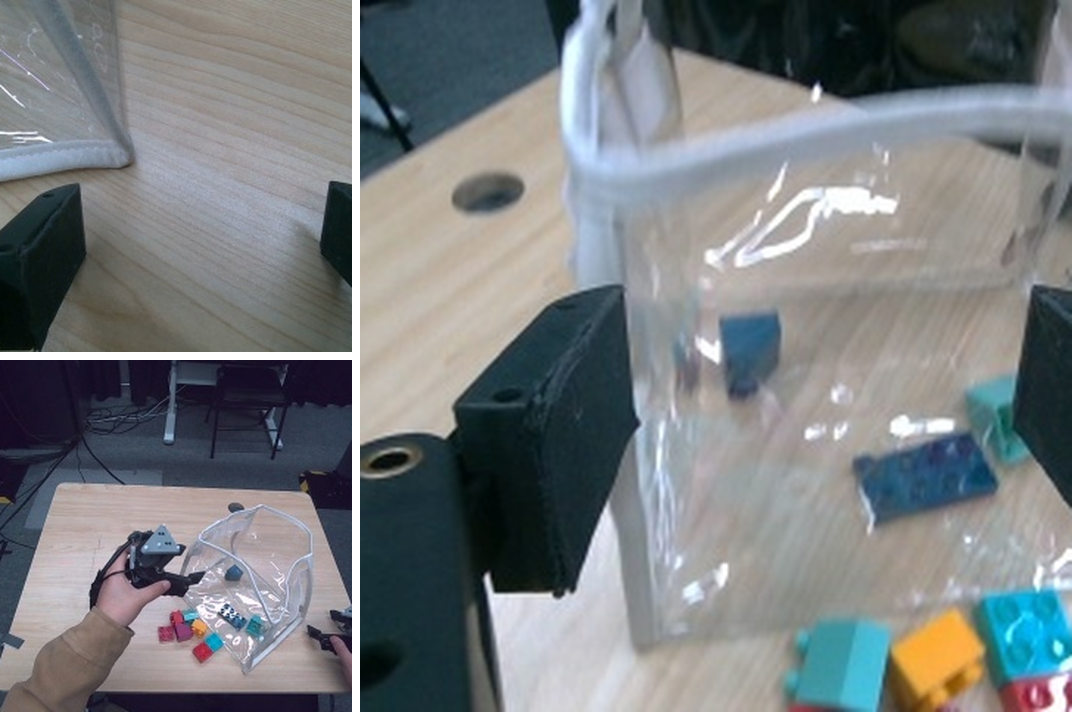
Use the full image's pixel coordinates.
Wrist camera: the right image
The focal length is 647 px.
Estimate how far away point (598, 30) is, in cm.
17.9
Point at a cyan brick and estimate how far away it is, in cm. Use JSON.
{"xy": [1029, 633], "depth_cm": 25.4}
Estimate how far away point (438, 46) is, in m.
2.01
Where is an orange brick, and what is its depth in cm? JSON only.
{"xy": [936, 663], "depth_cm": 23.5}
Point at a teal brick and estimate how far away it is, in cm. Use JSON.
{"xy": [841, 663], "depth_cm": 23.6}
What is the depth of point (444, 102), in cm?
179.5
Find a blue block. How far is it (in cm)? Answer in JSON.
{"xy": [750, 351], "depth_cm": 32.7}
